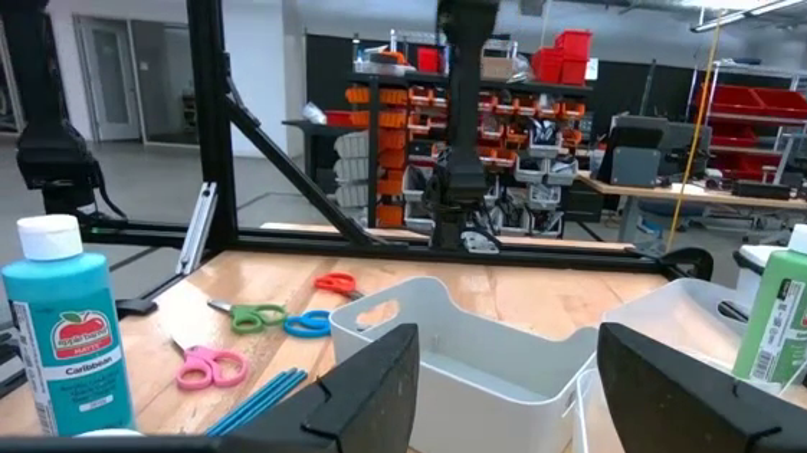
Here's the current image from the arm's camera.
Operator: Let me know the depth of the bottle at <797, 278>. Report lengths in metres.
Robot: approximately 0.391 meters
Operator: what's the side-to-side gap from the fingers to the bottle at <797, 278>
Report lengths in metres.
Robot: right by 0.271 meters
